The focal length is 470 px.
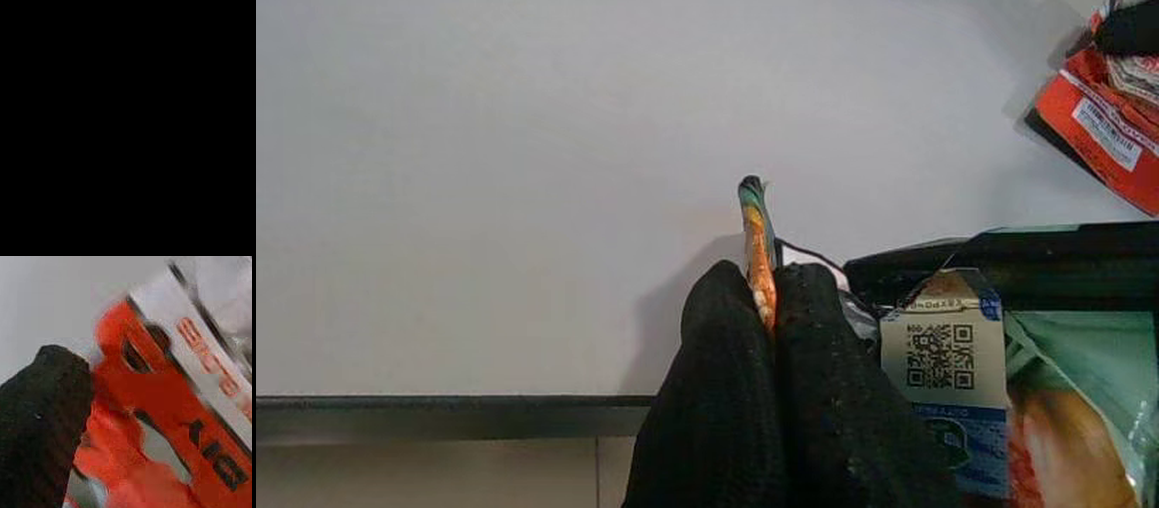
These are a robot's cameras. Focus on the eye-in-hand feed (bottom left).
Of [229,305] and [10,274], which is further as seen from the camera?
[10,274]

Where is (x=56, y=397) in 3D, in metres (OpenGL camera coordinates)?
(-0.012, -0.003, -0.081)

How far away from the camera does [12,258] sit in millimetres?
142

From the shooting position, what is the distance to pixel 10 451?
6.9 centimetres

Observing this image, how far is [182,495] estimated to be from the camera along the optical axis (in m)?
0.11

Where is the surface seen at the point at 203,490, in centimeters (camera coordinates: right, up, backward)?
(1.8, -2.5, -10.9)

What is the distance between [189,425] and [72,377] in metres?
0.03

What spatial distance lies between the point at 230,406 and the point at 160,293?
0.03 metres

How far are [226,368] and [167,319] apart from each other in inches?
0.75

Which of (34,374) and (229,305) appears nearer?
(34,374)

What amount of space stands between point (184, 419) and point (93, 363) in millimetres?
28

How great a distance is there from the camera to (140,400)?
0.12 meters

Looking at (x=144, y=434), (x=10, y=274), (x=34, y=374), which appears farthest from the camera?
(x=10, y=274)

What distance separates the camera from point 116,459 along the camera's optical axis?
114 millimetres

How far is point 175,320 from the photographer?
0.376 ft

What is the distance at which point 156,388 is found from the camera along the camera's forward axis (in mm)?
114

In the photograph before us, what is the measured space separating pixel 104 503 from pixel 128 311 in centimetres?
4.7

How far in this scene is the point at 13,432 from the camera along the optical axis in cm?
7.1

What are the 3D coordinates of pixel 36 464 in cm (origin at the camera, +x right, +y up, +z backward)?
(-1.4, -1.2, -7.3)

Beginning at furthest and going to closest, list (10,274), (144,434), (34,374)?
(10,274), (144,434), (34,374)

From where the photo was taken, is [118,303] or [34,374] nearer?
[34,374]

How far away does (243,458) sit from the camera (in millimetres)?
107
